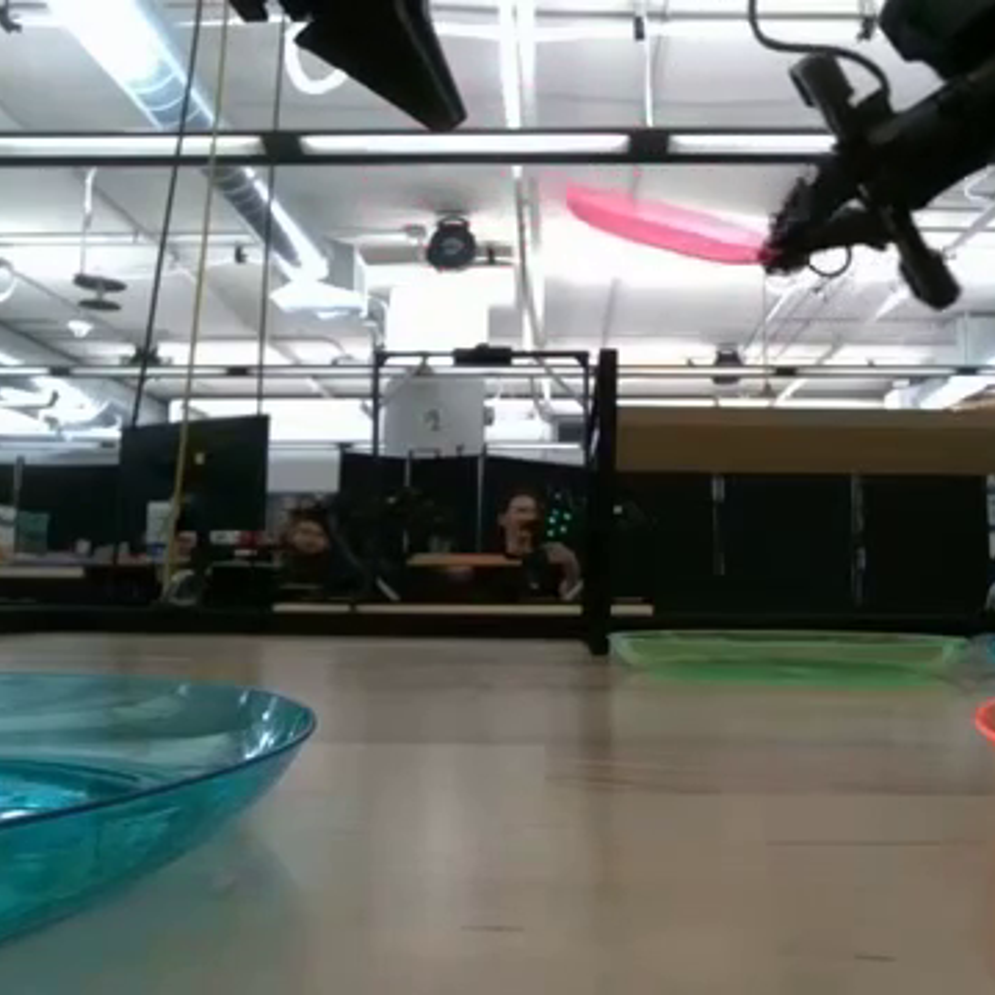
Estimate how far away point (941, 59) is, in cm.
58.4
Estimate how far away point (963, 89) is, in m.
0.55
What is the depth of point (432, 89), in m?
0.43
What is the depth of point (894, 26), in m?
0.61
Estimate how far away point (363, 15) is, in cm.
41.5
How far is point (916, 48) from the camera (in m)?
0.60
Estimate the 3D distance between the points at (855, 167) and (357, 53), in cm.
31.9
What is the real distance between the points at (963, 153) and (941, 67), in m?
0.08
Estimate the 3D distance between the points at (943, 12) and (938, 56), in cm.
2.5
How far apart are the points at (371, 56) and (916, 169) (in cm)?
34.0
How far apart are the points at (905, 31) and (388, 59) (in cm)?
37.5
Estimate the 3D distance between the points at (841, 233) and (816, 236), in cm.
1.5
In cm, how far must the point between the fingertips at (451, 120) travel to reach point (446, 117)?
1.7
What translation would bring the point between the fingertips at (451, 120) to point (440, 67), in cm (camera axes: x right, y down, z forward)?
-0.6, -2.8, 0.3
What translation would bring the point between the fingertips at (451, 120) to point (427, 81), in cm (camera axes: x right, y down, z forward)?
-0.9, -0.7, -2.8
